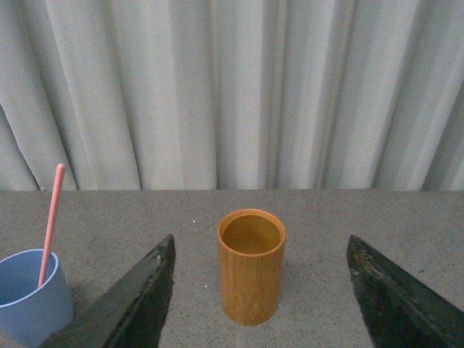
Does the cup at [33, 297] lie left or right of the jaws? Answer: Looks like left.
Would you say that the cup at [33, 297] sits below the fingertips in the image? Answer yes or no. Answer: Yes.
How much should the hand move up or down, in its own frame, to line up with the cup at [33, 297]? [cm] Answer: Move 18.2 cm down.
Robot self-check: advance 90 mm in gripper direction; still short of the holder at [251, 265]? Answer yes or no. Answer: Yes
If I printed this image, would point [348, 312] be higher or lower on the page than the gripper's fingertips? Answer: In the image, point [348, 312] appears lower than the gripper's fingertips.
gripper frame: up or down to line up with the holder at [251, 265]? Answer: Shift down.
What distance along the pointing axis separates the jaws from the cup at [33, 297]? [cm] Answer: Around 11.4 cm forward.
